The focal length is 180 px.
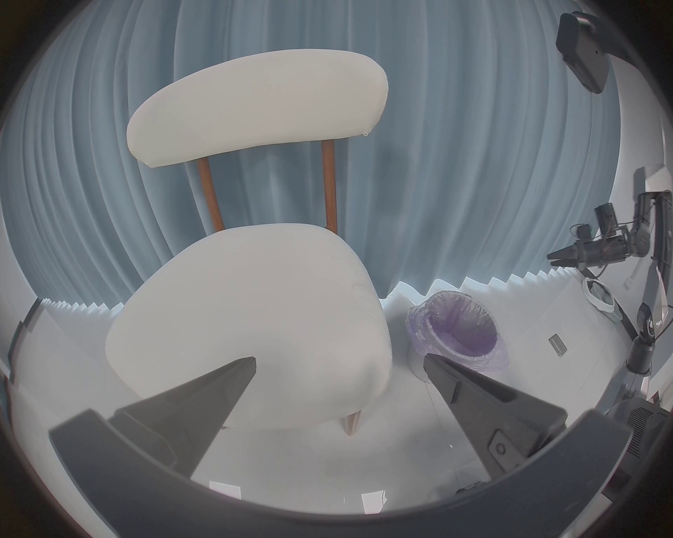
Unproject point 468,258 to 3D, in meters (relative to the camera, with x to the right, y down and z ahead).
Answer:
(0.636, -0.060, 0.767)

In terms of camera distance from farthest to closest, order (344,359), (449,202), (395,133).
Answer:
(449,202) → (395,133) → (344,359)

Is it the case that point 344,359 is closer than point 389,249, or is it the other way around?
point 344,359

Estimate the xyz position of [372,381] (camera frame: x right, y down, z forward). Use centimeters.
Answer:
(3.8, 12.0, 17.6)

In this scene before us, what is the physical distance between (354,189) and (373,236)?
0.583ft

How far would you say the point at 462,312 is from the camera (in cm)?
52.3

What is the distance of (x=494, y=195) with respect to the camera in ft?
1.832

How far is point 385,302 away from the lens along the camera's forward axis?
0.798 m

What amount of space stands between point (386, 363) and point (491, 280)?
1.059 metres

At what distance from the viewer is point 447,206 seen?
0.571 m

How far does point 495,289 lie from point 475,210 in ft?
1.773

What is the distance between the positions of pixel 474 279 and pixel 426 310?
0.652m

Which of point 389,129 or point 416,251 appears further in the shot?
point 416,251

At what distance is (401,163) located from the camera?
0.440 m

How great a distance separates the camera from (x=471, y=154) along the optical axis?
41.8 cm

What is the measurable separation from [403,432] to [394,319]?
421 millimetres

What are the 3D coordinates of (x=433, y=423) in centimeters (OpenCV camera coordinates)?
(31.1, 49.9, 43.8)

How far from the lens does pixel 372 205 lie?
0.573 meters

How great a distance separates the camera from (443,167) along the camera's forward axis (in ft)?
1.647

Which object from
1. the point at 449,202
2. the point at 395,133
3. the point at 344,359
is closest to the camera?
the point at 344,359

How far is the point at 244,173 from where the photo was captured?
0.430 metres

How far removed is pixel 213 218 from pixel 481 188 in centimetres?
92.8

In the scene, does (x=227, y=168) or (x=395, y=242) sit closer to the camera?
(x=227, y=168)
